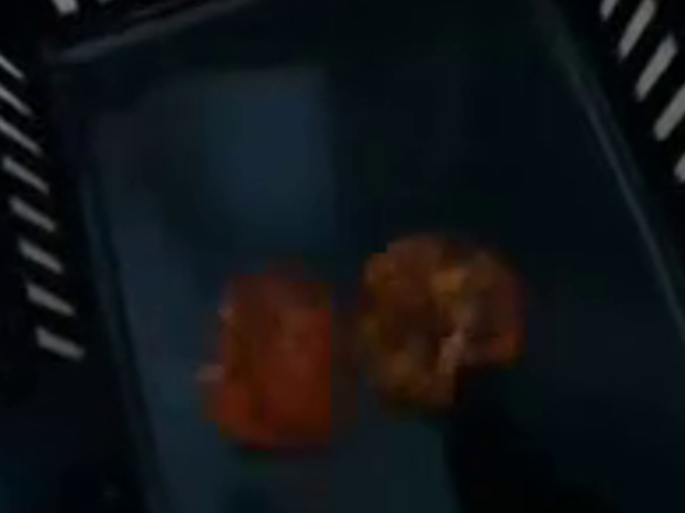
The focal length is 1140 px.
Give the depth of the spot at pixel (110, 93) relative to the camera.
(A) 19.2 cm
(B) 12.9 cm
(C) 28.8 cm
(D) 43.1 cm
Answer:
(A) 19.2 cm
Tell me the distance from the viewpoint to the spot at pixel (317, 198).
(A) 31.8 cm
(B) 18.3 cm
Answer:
(B) 18.3 cm
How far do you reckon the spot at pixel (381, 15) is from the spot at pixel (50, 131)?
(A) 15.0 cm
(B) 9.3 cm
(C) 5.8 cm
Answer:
(C) 5.8 cm
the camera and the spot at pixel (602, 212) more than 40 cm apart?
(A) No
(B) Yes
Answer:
(A) No
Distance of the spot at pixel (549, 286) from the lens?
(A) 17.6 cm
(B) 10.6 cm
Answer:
(A) 17.6 cm
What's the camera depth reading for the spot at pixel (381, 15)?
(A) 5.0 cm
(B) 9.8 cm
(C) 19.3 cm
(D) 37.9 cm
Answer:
(C) 19.3 cm
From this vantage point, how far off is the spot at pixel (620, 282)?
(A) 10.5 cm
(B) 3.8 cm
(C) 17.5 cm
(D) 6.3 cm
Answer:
(C) 17.5 cm
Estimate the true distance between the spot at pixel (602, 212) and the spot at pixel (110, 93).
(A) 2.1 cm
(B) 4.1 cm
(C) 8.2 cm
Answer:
(C) 8.2 cm
